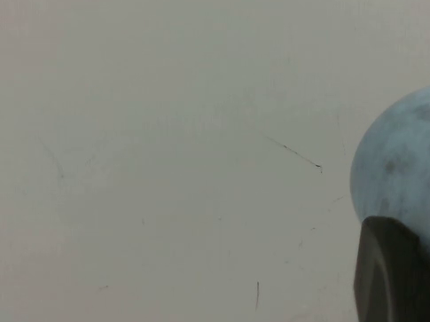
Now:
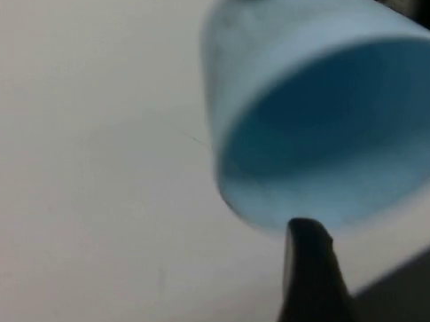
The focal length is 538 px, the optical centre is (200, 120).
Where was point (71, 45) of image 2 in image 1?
[152, 60]
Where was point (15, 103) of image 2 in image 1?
[100, 120]
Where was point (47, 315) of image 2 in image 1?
out of view
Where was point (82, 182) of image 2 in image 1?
[167, 197]
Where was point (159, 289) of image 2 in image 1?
[247, 305]
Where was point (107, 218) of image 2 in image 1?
[193, 233]
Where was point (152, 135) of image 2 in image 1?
[235, 147]
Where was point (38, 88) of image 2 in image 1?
[122, 104]
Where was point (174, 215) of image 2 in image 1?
[260, 229]
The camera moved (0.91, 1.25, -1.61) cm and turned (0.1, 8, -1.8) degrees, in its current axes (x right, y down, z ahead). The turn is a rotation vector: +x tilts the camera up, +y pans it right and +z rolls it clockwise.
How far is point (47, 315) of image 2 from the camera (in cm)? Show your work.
Match in image 1: out of view, so can't triangulate
Estimated depth ~ 54.0 cm
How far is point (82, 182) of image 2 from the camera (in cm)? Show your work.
Match in image 1: (167, 197)
Lens distortion: small
With the camera's turn undone = (167, 197) rotated by (-0.1, -8, 1.8) degrees = (88, 197)
Parallax in y = 197 - 182 = 15 px
Pixels from centre = 197 - 120 = 77 px
Depth = (focal length * move down - pixels from centre * move ahead) / parallax = (538 * 1.25 - 77 * (-1.61)) / 15 = (672.5 - (-123.97)) / 15 = 796.47 / 15 = 53.1 cm
